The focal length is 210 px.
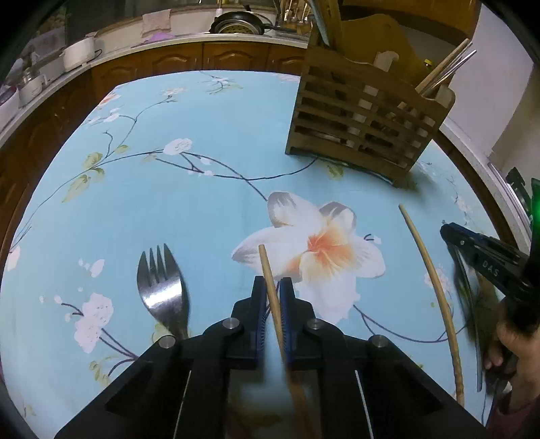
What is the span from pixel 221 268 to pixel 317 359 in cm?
8.4

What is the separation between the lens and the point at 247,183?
172mm

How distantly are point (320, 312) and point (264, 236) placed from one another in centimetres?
6.4

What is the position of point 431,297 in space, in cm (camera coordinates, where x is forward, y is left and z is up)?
(14.0, -14.4, -6.0)

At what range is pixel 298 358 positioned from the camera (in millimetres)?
66

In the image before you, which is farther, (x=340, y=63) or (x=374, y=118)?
(x=374, y=118)

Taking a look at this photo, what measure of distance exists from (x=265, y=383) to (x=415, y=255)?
0.167 m

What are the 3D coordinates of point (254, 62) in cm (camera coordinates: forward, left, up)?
(86.0, 10.3, 92.8)

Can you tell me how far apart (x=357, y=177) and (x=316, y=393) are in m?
0.201

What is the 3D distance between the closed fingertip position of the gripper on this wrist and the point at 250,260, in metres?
0.022

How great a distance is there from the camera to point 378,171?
20.6 cm

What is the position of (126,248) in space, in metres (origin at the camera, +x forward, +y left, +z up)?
(0.122, 0.105, -0.012)

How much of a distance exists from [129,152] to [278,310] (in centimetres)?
21.5

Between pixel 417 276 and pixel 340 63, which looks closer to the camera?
pixel 340 63

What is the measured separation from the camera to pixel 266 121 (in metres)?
0.238

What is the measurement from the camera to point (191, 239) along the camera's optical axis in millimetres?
135

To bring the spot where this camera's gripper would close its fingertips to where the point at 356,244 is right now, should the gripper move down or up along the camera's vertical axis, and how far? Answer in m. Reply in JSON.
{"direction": "up", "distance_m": 0.024}

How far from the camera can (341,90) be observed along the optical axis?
14.2 cm

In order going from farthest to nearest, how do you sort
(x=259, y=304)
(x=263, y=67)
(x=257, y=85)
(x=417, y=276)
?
(x=263, y=67) → (x=257, y=85) → (x=417, y=276) → (x=259, y=304)

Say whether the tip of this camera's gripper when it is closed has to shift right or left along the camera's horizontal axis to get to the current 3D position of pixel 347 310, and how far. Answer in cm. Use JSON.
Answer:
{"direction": "right", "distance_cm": 5.0}

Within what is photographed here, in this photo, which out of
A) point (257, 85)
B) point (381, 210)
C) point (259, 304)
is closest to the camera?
point (259, 304)

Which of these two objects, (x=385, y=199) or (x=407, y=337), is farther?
(x=385, y=199)

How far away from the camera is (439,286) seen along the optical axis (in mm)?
146

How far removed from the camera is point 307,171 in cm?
19.5

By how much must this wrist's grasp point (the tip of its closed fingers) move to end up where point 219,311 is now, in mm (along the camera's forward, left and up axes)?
(-17, 31, -13)

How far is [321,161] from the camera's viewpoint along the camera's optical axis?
20.7 cm

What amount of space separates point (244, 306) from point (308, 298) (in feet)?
0.160
